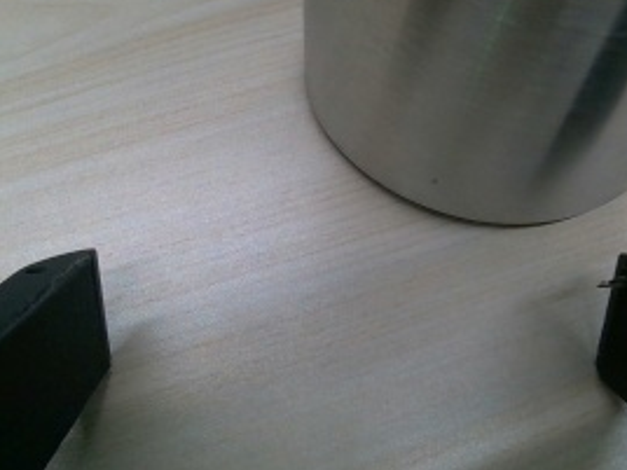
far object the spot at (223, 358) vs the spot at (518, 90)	spot at (223, 358)
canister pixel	(525, 80)
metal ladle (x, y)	No metal ladle in this image.
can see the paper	No.
